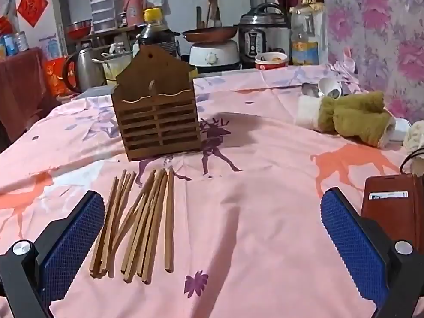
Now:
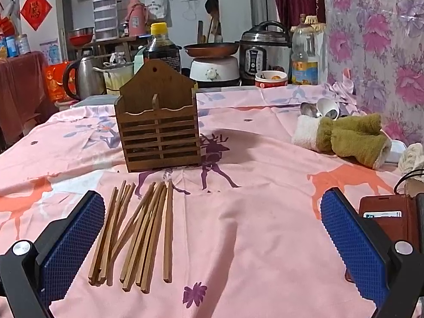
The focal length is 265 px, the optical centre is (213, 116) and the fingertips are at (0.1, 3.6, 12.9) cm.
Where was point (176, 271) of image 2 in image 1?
[178, 260]
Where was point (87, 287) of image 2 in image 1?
[89, 280]
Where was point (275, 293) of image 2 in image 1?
[278, 280]
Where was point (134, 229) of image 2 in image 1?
[135, 219]
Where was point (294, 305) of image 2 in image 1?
[298, 292]
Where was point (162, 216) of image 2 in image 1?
[163, 204]
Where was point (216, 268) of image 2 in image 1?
[218, 255]
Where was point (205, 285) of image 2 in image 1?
[207, 273]
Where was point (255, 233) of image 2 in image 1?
[257, 217]
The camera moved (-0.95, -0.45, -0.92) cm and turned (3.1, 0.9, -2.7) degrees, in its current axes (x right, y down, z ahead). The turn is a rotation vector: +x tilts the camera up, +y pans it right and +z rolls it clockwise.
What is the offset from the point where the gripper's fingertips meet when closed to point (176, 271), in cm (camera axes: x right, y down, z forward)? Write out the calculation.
In image 1: (178, 260)
Lens distortion: large, but it has little effect on this depth
With the camera's turn undone = (178, 260) rotated by (-3.1, -0.9, 2.7) degrees = (165, 278)
Disparity in x = 165 − 176 = -11 px
Pixels from centre = 165 − 213 = -48 px
Depth = (focal length × move right − pixels from centre × move ahead) ÷ disparity = (265 × (-0.95) − (-48) × (-0.92)) ÷ (-11) = (-251.75 − 44.16) ÷ (-11) = -295.91 ÷ (-11) = 26.9 cm
Right of the camera ≈ -4.3 cm
Down from the camera ≈ 18.2 cm
From the fingertips = (right, down, depth) − fingertips = (-4.3, 18.2, 26.9) − (0.1, 3.6, 12.9) = (-4.4, 14.6, 14.0) cm
Between the fingers? no
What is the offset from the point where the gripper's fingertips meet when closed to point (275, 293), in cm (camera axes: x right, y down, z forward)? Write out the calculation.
In image 1: (278, 280)
Lens distortion: too large to triangulate
Depth ≈ 22.1 cm
Right of the camera ≈ 6.3 cm
Down from the camera ≈ 18.1 cm
From the fingertips = (right, down, depth) − fingertips = (6.3, 18.1, 22.1) − (0.1, 3.6, 12.9) = (6.2, 14.5, 9.2) cm
Between the fingers? no
